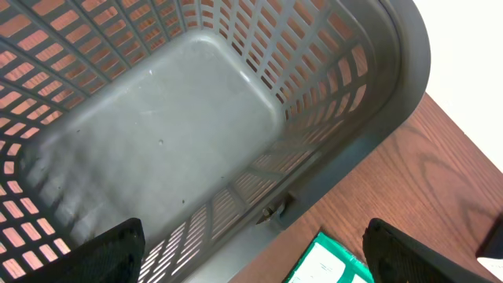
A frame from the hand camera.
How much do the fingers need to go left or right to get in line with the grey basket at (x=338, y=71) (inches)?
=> right 4in
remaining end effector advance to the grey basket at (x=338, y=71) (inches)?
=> 9in
